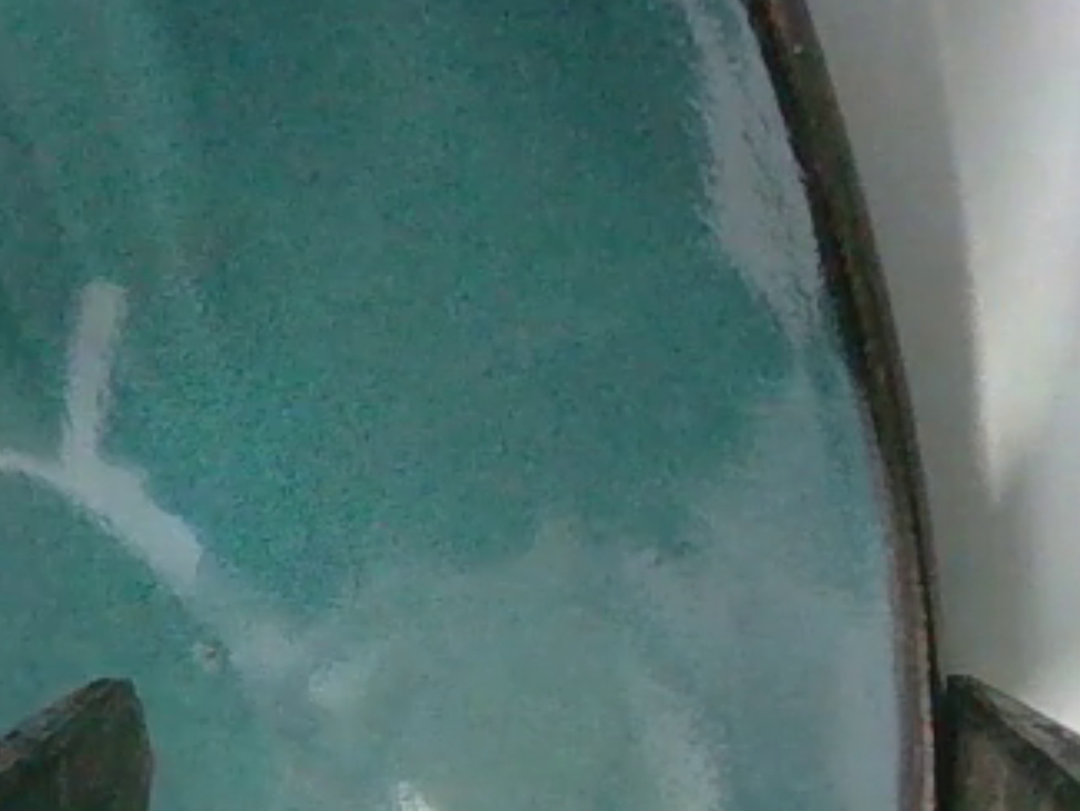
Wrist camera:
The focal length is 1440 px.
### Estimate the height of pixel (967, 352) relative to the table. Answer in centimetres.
0 centimeters

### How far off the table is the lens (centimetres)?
12 centimeters

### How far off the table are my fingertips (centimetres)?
2 centimeters

